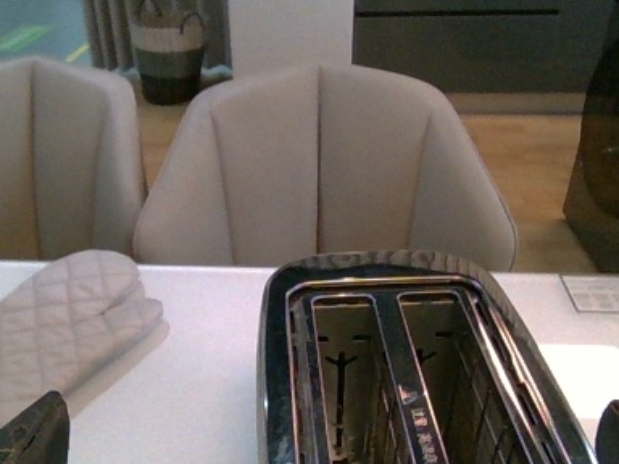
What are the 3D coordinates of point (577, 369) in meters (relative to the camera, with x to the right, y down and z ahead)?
(0.260, 0.134, 0.625)

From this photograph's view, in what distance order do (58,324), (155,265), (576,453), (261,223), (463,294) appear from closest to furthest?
(576,453) → (463,294) → (58,324) → (155,265) → (261,223)

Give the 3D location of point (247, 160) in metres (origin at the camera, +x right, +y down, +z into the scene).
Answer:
(-0.085, -0.097, 0.885)

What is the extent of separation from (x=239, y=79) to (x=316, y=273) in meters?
0.541

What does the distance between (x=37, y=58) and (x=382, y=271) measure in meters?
0.773

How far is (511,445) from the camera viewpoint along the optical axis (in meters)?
0.315

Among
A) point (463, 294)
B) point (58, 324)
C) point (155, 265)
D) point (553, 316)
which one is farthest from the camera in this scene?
point (155, 265)

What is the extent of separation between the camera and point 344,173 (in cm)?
90.3

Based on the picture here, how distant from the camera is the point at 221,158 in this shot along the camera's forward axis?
87.7 cm

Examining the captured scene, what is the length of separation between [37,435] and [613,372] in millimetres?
641

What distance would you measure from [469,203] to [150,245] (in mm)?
413

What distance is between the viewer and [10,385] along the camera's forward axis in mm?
538

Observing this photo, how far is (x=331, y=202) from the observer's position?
914 mm

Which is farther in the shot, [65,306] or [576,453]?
[65,306]

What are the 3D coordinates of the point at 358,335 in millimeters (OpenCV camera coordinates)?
(31, 66, 406)

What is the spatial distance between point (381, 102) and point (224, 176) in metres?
0.234

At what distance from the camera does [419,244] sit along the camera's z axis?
2.933 feet

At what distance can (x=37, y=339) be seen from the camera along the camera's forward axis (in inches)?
23.65

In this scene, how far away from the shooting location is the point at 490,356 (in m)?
0.357

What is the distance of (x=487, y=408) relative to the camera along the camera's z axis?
352 mm

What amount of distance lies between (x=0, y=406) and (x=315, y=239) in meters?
0.507

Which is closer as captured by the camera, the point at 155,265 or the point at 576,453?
the point at 576,453
